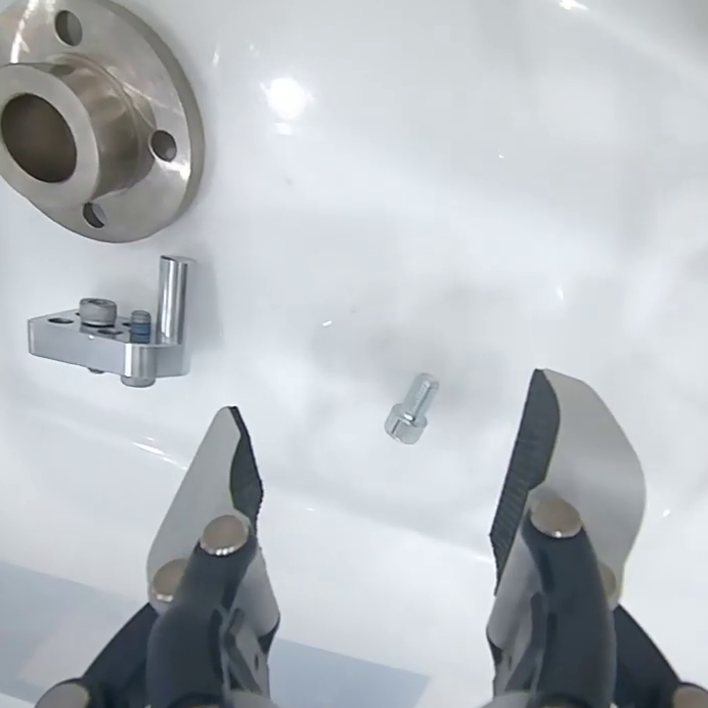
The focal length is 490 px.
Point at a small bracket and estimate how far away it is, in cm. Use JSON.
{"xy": [117, 334], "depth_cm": 15.0}
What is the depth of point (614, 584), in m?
0.082
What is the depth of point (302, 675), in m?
0.284
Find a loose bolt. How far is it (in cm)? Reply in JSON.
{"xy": [409, 409], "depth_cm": 16.6}
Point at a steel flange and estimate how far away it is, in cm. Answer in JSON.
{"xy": [90, 118], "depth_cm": 10.7}
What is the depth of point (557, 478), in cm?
9.3
